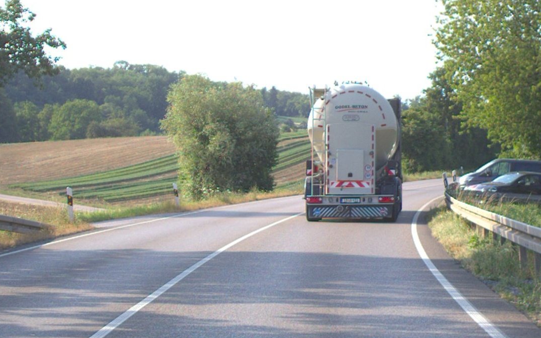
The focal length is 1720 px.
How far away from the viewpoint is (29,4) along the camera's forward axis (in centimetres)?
5987

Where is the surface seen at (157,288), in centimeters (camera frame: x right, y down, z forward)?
(-136, 143, 2073)

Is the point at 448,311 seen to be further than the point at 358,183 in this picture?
No

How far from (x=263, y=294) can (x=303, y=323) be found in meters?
3.66

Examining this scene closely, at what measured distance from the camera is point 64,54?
60.3 m

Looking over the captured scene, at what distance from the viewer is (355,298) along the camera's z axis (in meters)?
19.5

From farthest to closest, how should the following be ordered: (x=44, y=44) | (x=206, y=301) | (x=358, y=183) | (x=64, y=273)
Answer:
(x=44, y=44), (x=358, y=183), (x=64, y=273), (x=206, y=301)

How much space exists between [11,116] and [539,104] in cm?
2905

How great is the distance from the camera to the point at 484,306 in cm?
1847

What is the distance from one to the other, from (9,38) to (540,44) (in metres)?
28.1

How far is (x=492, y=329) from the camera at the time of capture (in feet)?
52.0

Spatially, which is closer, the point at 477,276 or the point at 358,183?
the point at 477,276

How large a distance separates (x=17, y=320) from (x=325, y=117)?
99.4 feet

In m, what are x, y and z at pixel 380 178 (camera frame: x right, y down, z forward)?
(2.95, 0.24, 46.25)

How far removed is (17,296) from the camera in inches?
782

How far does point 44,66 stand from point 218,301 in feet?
138

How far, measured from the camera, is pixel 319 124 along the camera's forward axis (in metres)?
47.3

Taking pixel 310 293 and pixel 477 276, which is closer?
pixel 310 293

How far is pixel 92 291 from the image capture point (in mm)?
20515

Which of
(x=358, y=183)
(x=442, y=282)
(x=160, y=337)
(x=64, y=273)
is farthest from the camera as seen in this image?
(x=358, y=183)

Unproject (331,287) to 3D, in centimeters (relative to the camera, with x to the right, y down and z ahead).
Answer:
(74, 142, 2080)

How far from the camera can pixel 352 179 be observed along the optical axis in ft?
152

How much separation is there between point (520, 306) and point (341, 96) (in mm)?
28392
